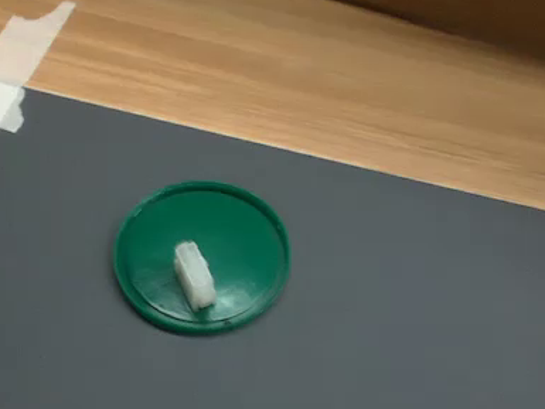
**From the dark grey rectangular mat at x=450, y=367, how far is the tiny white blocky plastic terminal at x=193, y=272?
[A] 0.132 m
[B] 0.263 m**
A

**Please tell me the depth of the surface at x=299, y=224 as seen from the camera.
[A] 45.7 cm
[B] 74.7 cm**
A

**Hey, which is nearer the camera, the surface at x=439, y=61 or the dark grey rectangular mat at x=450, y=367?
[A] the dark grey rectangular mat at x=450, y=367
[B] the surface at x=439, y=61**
A

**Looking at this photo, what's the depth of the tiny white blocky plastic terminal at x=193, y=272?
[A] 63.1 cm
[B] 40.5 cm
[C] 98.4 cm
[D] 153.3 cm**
B

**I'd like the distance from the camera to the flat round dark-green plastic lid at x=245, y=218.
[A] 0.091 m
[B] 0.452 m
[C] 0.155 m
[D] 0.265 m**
B

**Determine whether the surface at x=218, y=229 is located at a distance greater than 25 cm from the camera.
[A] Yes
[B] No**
A

